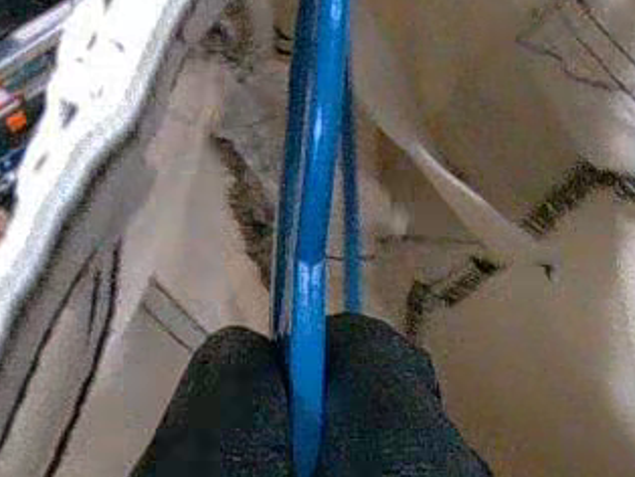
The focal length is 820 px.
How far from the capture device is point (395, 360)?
80mm

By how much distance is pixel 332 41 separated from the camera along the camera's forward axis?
0.085 m

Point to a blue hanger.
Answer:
[318, 85]

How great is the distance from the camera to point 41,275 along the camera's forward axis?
71mm

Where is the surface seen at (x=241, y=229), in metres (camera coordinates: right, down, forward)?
(-0.013, -0.001, 0.134)

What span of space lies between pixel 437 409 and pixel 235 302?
0.063 m

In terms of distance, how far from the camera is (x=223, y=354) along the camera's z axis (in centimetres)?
7.8

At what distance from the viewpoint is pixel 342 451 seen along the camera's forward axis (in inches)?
2.76

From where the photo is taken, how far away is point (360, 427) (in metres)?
0.071

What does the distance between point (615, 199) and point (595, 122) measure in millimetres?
14

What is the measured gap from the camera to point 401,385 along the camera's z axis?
0.076m

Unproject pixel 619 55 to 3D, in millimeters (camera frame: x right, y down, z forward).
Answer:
(49, -30, 139)

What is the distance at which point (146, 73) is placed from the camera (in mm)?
79
